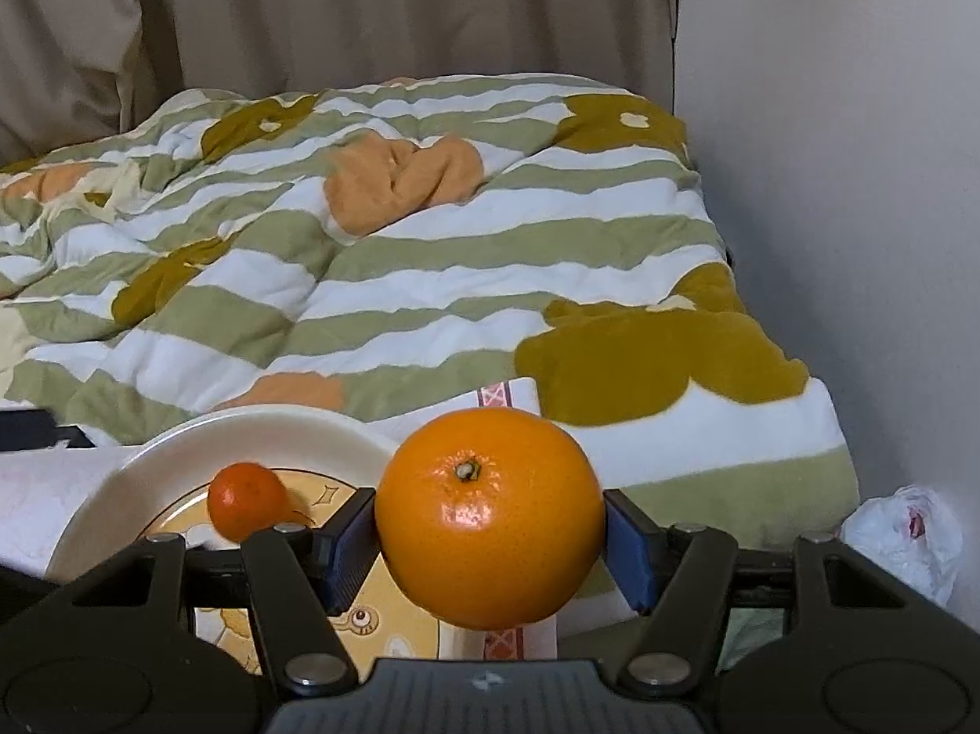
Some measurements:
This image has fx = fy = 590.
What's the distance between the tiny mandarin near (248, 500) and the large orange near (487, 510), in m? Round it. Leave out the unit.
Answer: 0.15
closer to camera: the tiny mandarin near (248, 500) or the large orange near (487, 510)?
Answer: large orange
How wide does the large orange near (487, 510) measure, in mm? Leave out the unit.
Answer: 49
